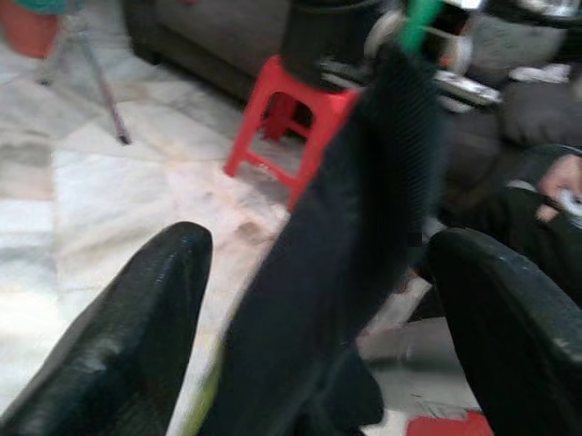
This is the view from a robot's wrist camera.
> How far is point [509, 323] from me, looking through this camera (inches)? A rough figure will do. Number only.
3
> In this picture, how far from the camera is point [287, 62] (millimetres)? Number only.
1028
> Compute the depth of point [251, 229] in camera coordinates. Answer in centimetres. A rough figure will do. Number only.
117
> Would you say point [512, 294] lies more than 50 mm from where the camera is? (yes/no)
Yes.
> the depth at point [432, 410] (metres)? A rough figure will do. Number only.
0.37
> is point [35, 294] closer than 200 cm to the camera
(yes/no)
Yes.
